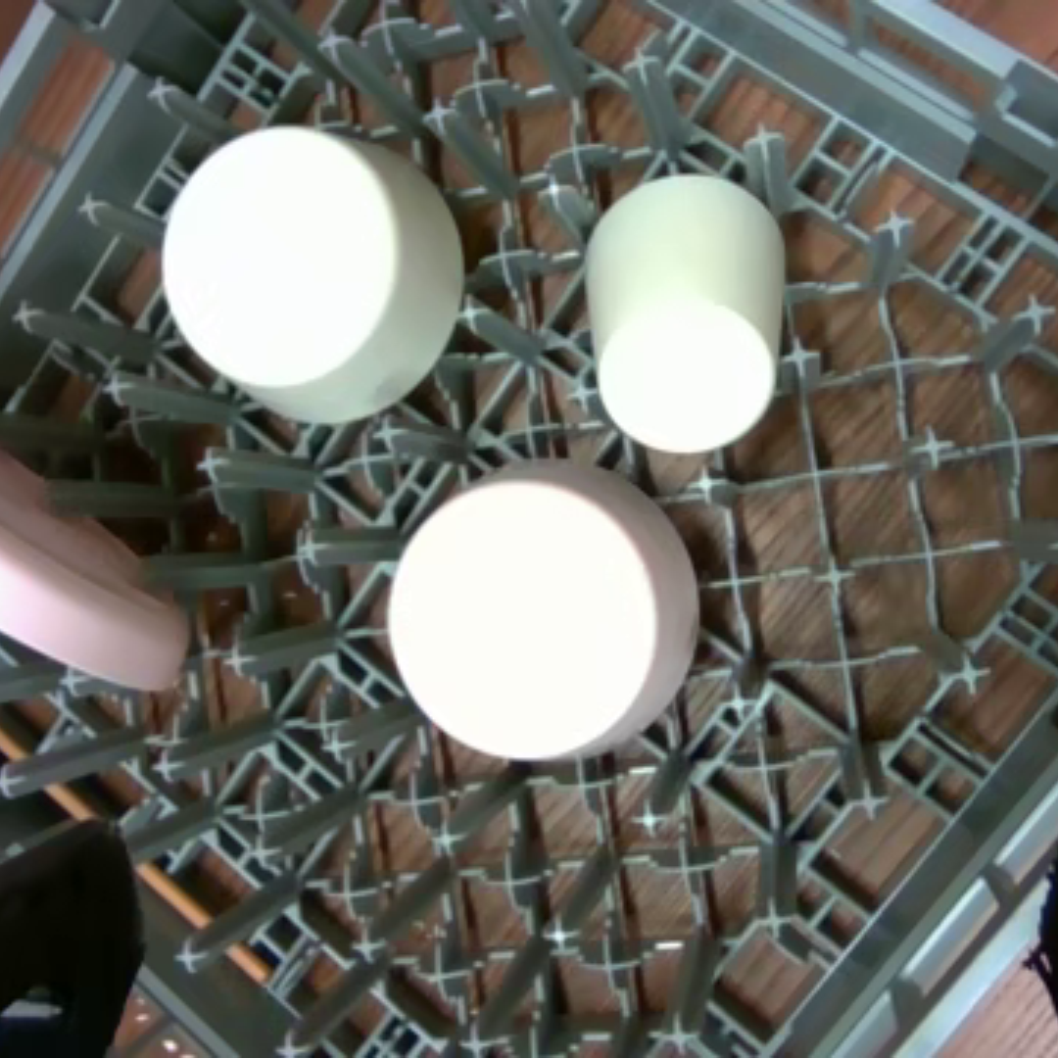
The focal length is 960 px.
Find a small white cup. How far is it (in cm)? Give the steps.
Location: (312, 263)
Edge pixels: (194, 177), (436, 359)
Size in the image = sqrt((436 - 194)^2 + (359 - 177)^2) = 303 px
Actual size ≈ 11.2 cm
Distance = focal length * actual size / size in the image = 960 * 11.2 / 303 = 35.5 cm
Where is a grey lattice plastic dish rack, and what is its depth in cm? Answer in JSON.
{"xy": [501, 900], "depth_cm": 42.1}
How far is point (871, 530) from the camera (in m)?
0.39
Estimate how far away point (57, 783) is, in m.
0.46
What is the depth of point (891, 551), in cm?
39.1
